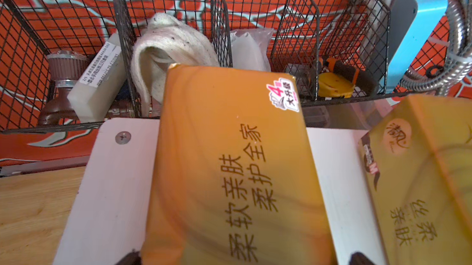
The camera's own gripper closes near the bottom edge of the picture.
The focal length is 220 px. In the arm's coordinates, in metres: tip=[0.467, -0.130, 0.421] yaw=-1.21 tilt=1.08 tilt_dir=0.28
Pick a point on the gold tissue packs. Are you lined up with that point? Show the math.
Gold tissue packs: pixel (230, 186)
Going straight down, the gripper lands at: (240, 262)
Gap right in the image ≈ -0.008 m
Gap up in the image ≈ 0.023 m
Image right, in the arm's axes = (cos(yaw), sin(yaw)) = (cos(-1.21), sin(-1.21)) = (0.353, -0.936)
Image up, in the arm's axes = (-sin(yaw), cos(yaw)) = (0.936, 0.353)
Move = gap right × image right + gap up × image up = -0.008 × (0.353, -0.936) + 0.023 × (0.936, 0.353) = (0.019, 0.016) m
New position = tip + move = (0.467, -0.130) + (0.019, 0.016) = (0.486, -0.114) m
Distance to move = √(0.019² + 0.016²) = 0.025 m
Lined up (within 0.02 m)? 0.025 ≥ 0.02, so no
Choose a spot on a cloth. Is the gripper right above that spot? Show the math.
Cloth: pixel (163, 44)
Going straight down, the gripper lands at: (240, 262)
Gap right in the image ≈ -0.067 m
Gap up in the image ≈ 0.160 m
Image right, in the arm's axes = (cos(yaw), sin(yaw)) = (cos(-1.21), sin(-1.21)) = (0.353, -0.936)
Image up, in the arm's axes = (-sin(yaw), cos(yaw)) = (0.936, 0.353)
Move = gap right × image right + gap up × image up = -0.067 × (0.353, -0.936) + 0.160 × (0.936, 0.353) = (0.126, 0.119) m
New position = tip + move = (0.467, -0.130) + (0.126, 0.119) = (0.593, -0.011) m
Distance to move = √(0.126² + 0.119²) = 0.173 m
Lined up (within 0.02 m)? 0.173 ≥ 0.02, so no
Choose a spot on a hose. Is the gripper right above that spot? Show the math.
Hose: pixel (459, 31)
Going straight down, the gripper lands at: (240, 262)
Gap right in the image ≈ 0.250 m
Gap up in the image ≈ 0.222 m
Image right, in the arm's axes = (cos(yaw), sin(yaw)) = (cos(-1.21), sin(-1.21)) = (0.353, -0.936)
Image up, in the arm's axes = (-sin(yaw), cos(yaw)) = (0.936, 0.353)
Move = gap right × image right + gap up × image up = 0.250 × (0.353, -0.936) + 0.222 × (0.936, 0.353) = (0.296, -0.156) m
New position = tip + move = (0.467, -0.130) + (0.296, -0.156) = (0.763, -0.286) m
Distance to move = √(0.296² + (-0.156)²) = 0.335 m
Lined up (within 0.02 m)? 0.335 ≥ 0.02, so no
